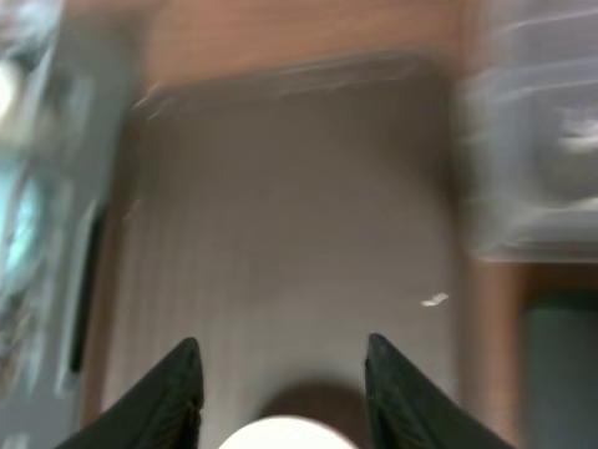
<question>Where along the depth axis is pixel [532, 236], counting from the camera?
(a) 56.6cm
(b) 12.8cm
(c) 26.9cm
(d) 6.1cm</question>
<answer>c</answer>
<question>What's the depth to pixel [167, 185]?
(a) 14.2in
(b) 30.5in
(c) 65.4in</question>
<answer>a</answer>
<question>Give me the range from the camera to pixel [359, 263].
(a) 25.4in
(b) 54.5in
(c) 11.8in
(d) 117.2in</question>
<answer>c</answer>
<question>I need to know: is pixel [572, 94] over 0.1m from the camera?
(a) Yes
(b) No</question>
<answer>a</answer>
